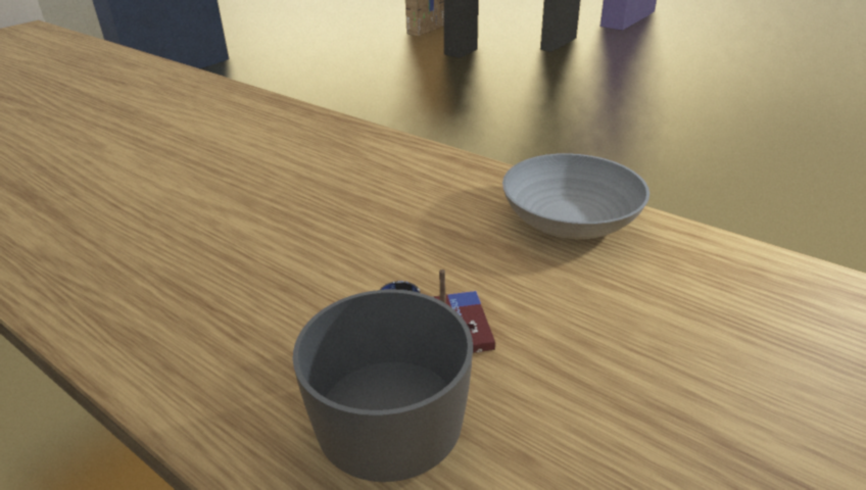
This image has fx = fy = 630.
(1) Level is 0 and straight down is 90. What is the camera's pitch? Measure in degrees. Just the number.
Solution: 34
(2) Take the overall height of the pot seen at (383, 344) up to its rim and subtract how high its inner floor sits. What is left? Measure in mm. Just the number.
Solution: 66
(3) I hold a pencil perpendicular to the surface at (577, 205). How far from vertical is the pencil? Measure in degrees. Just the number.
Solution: 1
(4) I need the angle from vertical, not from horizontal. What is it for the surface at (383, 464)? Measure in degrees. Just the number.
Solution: 7
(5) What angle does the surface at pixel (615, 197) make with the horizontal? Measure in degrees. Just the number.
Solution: 42
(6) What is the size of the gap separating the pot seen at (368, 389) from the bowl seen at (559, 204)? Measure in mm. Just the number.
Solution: 192
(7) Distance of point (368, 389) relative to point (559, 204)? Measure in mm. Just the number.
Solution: 334
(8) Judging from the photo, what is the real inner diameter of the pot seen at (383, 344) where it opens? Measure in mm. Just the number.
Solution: 112
